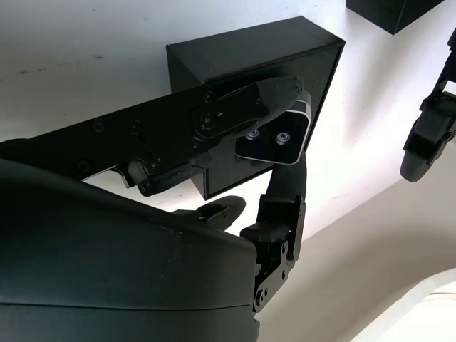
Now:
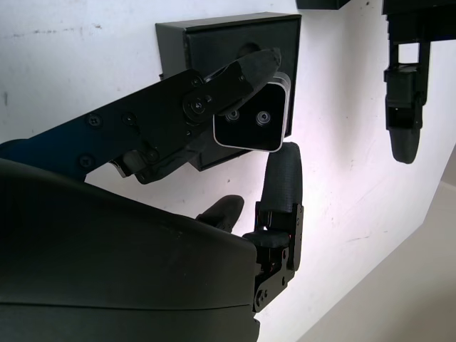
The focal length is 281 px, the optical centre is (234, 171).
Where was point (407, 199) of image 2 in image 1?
[401, 162]
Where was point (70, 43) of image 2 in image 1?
[65, 79]
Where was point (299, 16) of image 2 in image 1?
[342, 44]
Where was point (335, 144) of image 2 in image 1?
[345, 130]
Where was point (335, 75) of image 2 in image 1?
[365, 68]
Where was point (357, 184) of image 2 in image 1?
[356, 158]
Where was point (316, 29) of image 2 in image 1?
[358, 23]
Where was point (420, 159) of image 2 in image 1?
hidden
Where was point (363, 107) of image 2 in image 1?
[385, 93]
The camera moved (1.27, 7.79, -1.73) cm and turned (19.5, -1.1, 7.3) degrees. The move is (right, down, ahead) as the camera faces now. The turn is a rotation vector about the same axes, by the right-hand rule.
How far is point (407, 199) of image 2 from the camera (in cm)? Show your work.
Same point in image 1: (401, 162)
Lens distortion: small
With the camera's turn undone = (401, 162) rotated by (-19.5, 1.1, -7.3) degrees = (418, 237)
Shift in y = 237 − 199 = 38 px
Pixels from centre = 237 − 171 = 66 px
Depth = (focal length × move down − pixels from centre × move ahead) / shift = (281 × 7.79 − 66 × (-1.73)) / 38 = (2188.99 − (-114.18)) / 38 = 2303.17 / 38 = 60.6 cm
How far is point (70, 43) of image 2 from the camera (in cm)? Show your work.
Same point in image 1: (65, 79)
Lens distortion: small
With the camera's turn undone = (65, 79) rotated by (-19.5, 1.1, -7.3) degrees = (75, 198)
Shift in y = 198 − 43 = 155 px
Pixels from centre = 198 − 171 = 27 px
Depth = (focal length × move down − pixels from centre × move ahead) / shift = (281 × 7.79 − 27 × (-1.73)) / 155 = (2188.99 − (-46.71)) / 155 = 2235.7 / 155 = 14.4 cm
